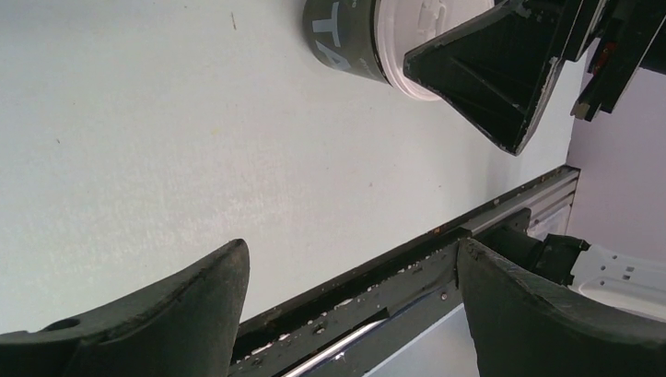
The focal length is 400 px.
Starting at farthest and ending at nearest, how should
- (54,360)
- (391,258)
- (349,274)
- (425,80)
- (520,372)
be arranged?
(391,258), (349,274), (425,80), (520,372), (54,360)

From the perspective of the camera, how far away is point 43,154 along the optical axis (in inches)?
8.85

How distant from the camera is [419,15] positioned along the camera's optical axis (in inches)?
8.93

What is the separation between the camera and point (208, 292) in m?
0.109

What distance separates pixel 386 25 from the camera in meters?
0.218

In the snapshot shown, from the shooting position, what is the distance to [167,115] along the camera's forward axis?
0.259m

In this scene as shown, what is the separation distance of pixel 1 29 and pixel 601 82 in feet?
0.914

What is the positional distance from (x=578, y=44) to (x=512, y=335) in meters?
0.104

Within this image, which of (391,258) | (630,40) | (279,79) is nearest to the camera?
(630,40)

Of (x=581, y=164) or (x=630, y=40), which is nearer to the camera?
(x=630, y=40)

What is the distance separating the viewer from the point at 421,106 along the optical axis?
411mm

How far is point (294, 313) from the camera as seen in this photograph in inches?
15.05

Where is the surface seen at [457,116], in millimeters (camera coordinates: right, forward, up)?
(146, 456, 84)

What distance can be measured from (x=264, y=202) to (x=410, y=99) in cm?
18.3

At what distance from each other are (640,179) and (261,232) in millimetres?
718

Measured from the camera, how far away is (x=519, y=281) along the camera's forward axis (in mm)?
96

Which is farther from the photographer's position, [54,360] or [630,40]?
[630,40]

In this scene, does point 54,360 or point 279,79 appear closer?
point 54,360

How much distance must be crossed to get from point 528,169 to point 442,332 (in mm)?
290

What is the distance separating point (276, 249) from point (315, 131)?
106 millimetres

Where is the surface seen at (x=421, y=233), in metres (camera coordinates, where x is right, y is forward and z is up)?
(0.108, 0.475, -0.055)

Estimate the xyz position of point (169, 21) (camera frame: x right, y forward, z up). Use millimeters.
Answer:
(-98, 245, 100)

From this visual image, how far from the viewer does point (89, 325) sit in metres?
0.073
